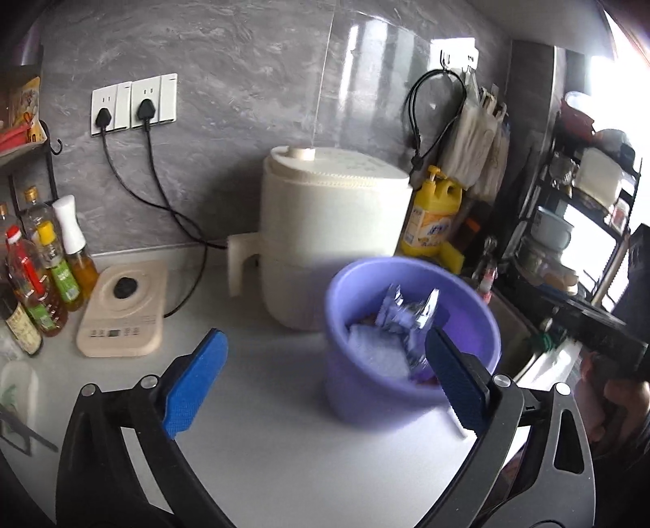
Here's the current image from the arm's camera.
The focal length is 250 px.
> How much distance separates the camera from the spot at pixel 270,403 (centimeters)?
Approximately 28.6 centimeters.
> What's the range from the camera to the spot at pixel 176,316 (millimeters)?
Approximately 369 millimeters.
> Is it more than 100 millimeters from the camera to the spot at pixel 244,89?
yes
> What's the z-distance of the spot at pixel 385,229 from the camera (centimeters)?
Approximately 32.6 centimeters.
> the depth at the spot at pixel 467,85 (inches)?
It's roughly 17.1 inches from the lens.
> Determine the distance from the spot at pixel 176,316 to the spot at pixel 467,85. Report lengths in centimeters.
It's about 82.1 centimeters.
